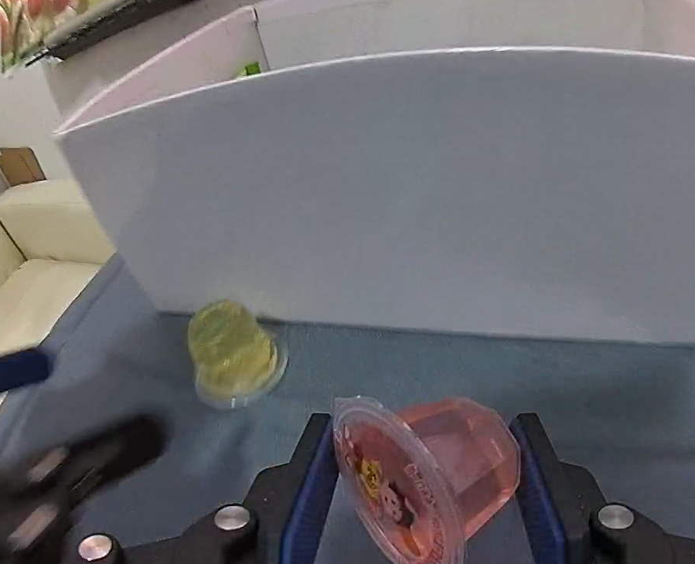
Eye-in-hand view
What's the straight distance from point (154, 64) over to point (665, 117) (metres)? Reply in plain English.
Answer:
The estimated distance from point (665, 117) to point (154, 64) is 0.261 meters.
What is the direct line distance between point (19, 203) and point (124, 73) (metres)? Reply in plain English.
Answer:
The distance of point (19, 203) from point (124, 73) is about 0.523 meters.
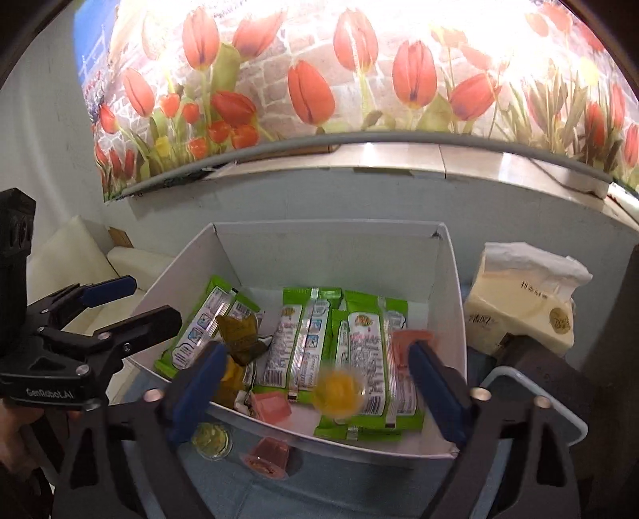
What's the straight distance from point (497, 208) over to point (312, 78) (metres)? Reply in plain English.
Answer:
The estimated distance from point (312, 78) to point (497, 208) is 0.323 meters.
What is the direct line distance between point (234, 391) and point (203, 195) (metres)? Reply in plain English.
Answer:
The distance of point (234, 391) from point (203, 195) is about 0.449 meters.
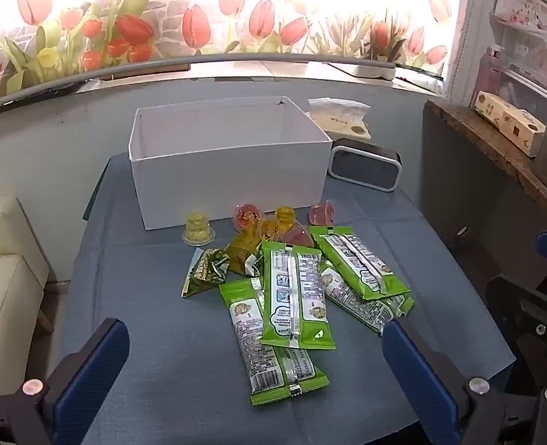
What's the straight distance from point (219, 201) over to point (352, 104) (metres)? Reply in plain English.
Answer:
The estimated distance from point (352, 104) to point (219, 201) is 0.332 meters.
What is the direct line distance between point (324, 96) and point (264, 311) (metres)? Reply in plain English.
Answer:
The distance of point (324, 96) from point (264, 311) is about 0.597 meters.
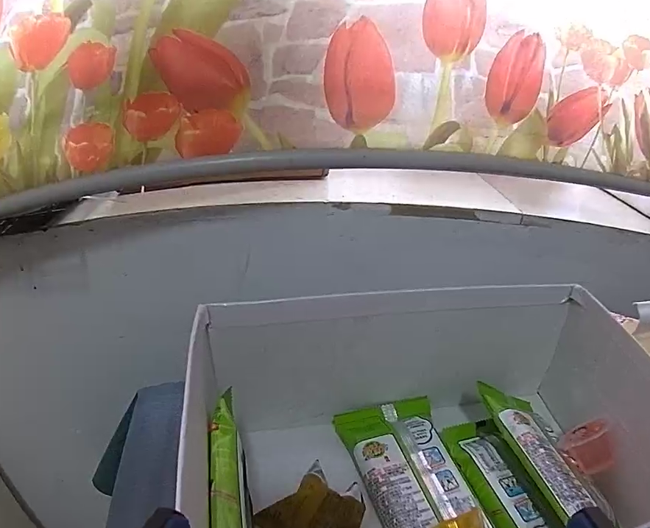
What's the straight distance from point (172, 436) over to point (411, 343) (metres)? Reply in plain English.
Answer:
The estimated distance from point (411, 343) to point (172, 436) is 0.204 meters.
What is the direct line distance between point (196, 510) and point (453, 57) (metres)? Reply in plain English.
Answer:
The distance of point (196, 510) from point (453, 57) is about 0.382 meters.
